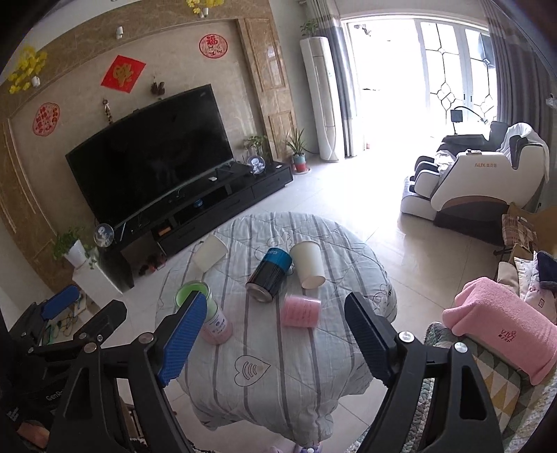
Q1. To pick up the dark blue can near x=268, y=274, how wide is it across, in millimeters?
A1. ~65 mm

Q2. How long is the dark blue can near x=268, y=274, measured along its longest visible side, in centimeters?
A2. ~12.6 cm

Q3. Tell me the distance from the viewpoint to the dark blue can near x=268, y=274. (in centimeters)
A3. ~44.7 cm

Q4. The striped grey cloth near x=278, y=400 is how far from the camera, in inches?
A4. ~11.5 in

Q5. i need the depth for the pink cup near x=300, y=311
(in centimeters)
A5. ~36.7 cm

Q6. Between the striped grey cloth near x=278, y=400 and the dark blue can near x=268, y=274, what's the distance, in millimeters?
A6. ~256 mm

